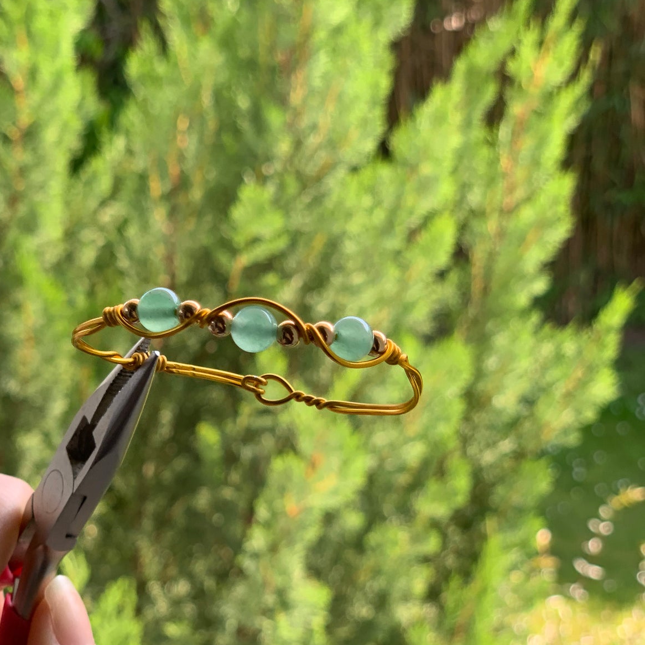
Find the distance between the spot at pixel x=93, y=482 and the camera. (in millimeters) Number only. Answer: 217
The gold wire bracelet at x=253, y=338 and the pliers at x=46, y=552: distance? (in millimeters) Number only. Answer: 56
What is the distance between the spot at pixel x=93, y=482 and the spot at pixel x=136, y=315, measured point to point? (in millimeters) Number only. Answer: 39
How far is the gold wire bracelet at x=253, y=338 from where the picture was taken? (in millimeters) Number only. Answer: 245
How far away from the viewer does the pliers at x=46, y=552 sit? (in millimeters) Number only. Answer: 226
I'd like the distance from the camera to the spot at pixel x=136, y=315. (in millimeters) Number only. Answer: 242
